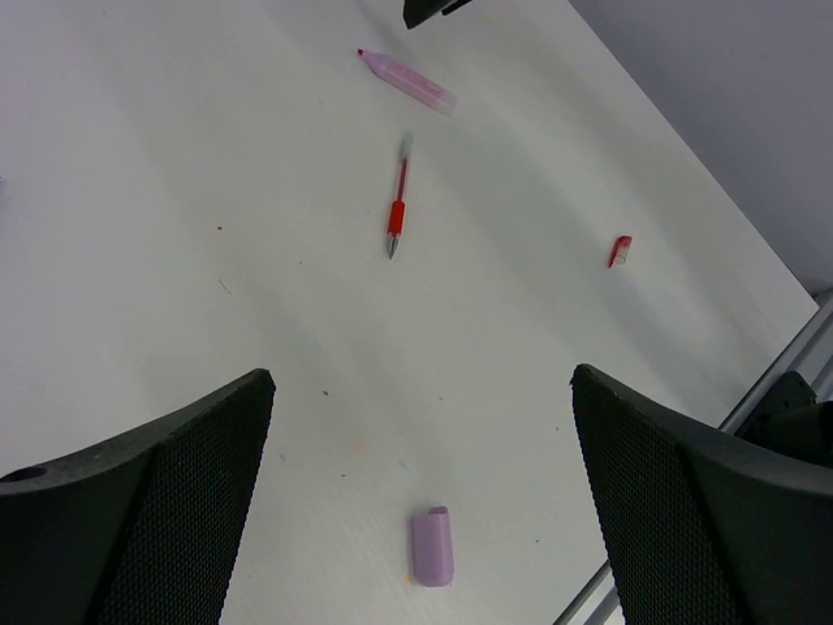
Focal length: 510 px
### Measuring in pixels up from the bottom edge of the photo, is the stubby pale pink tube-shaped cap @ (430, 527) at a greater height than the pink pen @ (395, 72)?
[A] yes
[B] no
B

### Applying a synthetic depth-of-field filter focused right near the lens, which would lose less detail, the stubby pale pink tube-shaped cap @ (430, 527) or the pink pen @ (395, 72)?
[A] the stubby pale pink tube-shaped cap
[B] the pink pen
A

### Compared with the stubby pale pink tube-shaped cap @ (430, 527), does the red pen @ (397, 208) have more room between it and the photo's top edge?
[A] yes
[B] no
B

